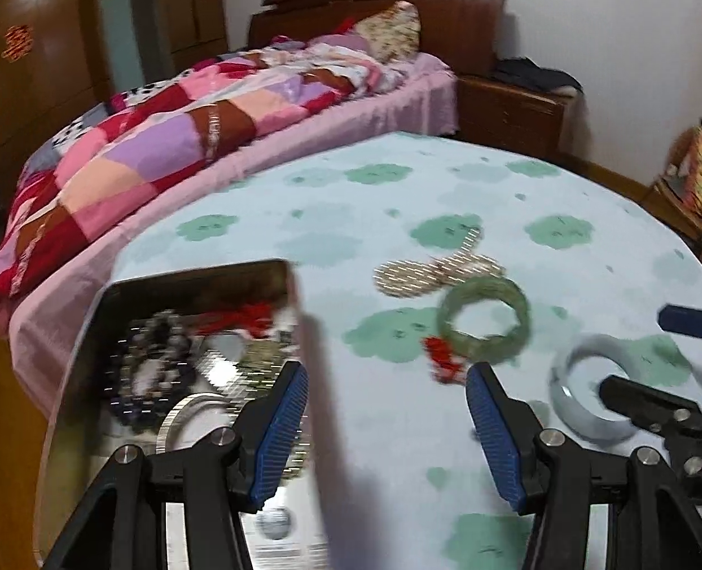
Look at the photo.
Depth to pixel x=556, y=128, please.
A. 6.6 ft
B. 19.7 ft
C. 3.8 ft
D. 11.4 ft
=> C. 3.8 ft
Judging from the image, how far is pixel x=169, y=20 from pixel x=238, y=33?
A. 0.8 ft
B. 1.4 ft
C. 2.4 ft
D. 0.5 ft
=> C. 2.4 ft
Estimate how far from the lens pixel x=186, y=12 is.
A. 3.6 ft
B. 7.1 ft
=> B. 7.1 ft
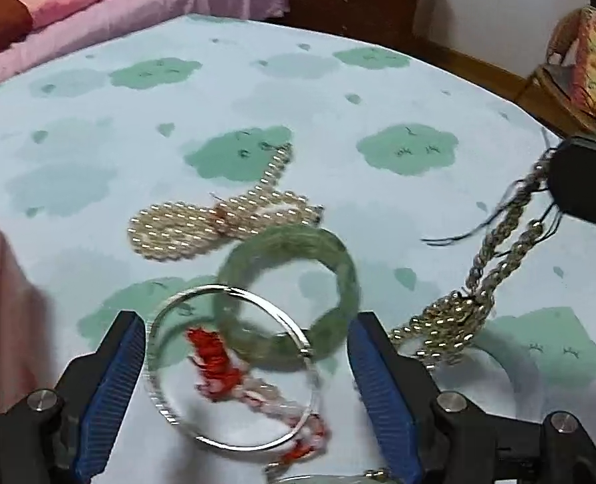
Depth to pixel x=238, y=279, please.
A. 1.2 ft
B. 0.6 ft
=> B. 0.6 ft
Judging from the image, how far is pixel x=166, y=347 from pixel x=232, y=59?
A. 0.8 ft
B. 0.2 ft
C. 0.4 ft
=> A. 0.8 ft
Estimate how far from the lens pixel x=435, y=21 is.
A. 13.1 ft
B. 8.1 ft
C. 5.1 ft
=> C. 5.1 ft
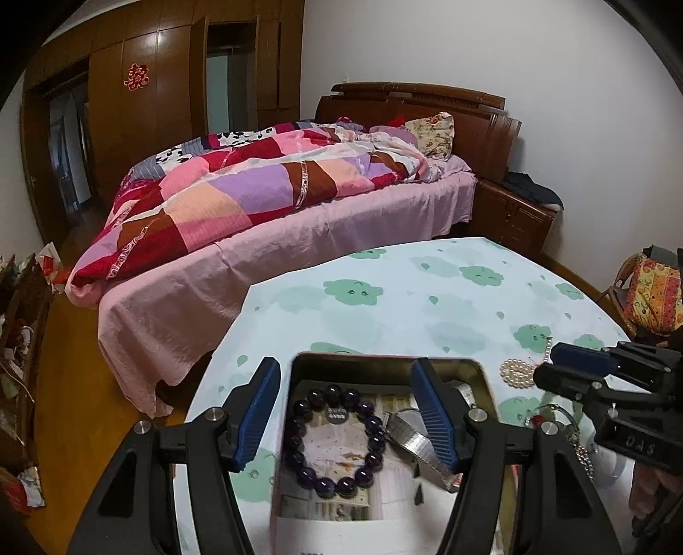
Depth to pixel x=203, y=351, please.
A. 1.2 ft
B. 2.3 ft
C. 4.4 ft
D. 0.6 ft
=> B. 2.3 ft
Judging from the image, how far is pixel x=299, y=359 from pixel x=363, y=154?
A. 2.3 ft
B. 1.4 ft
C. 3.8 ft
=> C. 3.8 ft
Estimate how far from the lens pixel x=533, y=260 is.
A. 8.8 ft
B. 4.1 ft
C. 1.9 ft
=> B. 4.1 ft
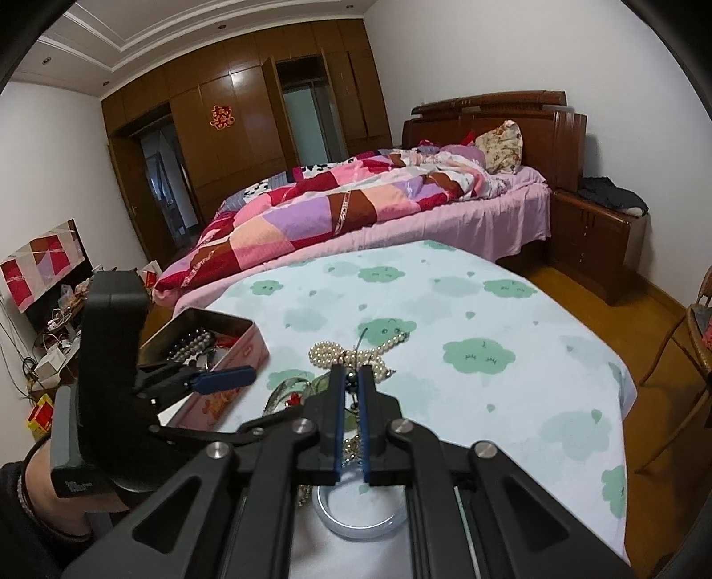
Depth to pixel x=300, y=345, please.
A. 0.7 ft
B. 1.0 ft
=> B. 1.0 ft
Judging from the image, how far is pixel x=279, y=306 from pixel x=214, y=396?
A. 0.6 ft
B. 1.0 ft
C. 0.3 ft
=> A. 0.6 ft
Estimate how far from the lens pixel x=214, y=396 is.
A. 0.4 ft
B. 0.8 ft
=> B. 0.8 ft
